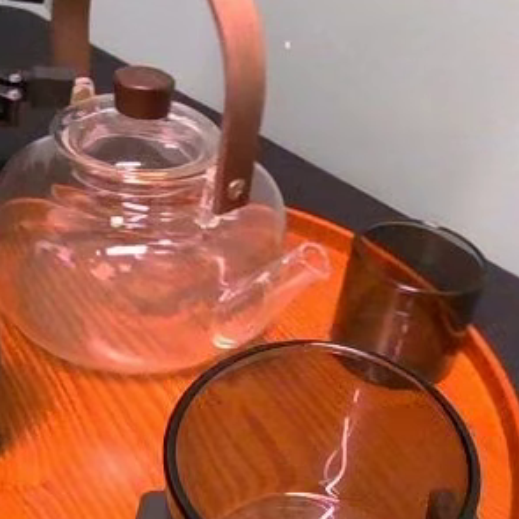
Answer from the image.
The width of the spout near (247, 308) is 2 cm.
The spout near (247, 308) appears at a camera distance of 30 cm.
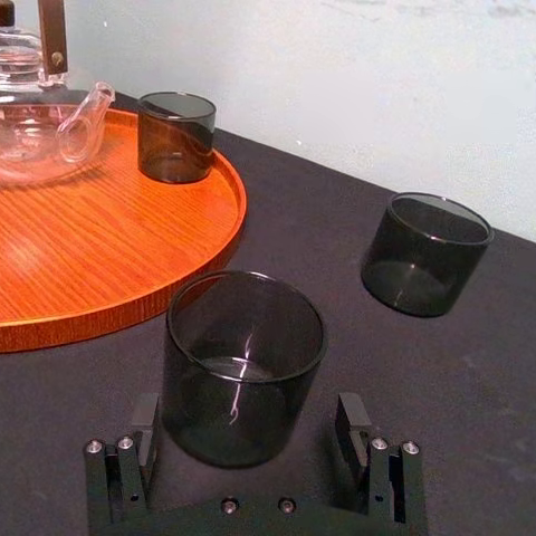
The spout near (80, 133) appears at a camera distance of 33 cm.
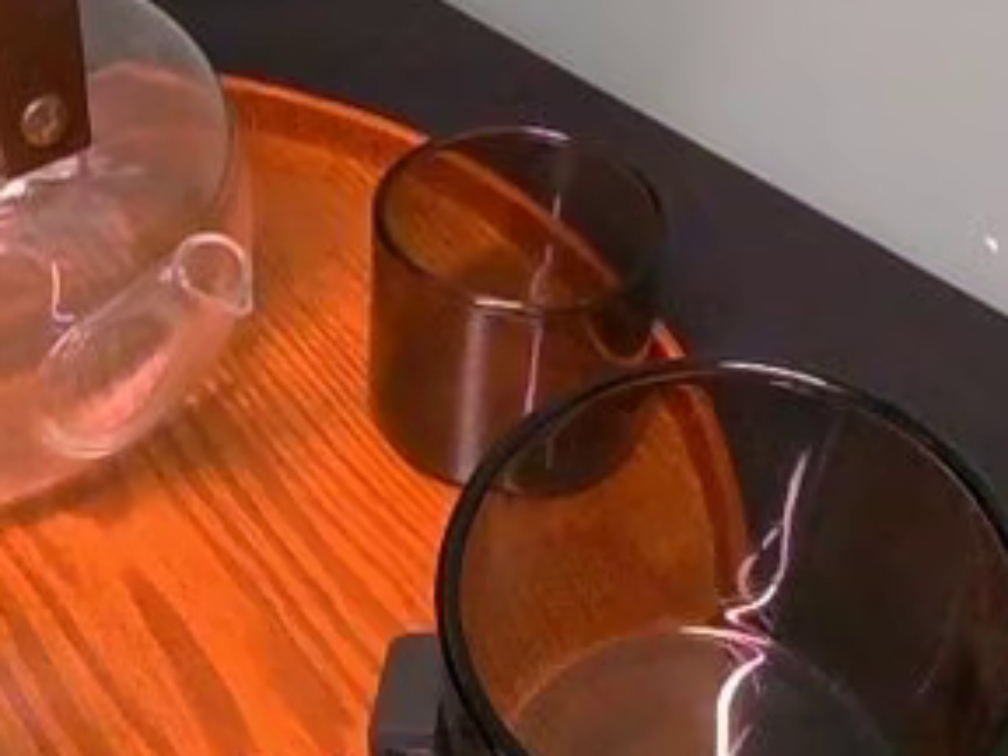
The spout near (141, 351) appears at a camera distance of 26 cm.
